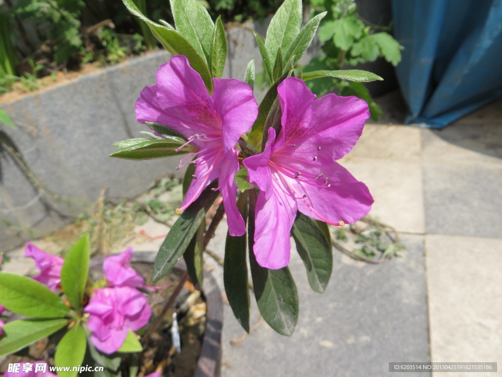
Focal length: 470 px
camera distance difference the plant stem at column 165, row 309 vs point column 321, row 242 - 34 mm
direct distance the pink azalea flower at column 307, row 169–the plant stem at column 165, row 309 - 119 mm
the flower cluster at column 280, row 158 z distance from camera - 198 mm
the green leaf at column 272, row 287 distance to camera - 215 mm
farther object (the pink azalea flower at column 307, row 169 | point column 239, row 97) - the pink azalea flower at column 307, row 169
the green leaf at column 272, row 287 to the flower cluster at column 280, row 158 dist - 61 mm
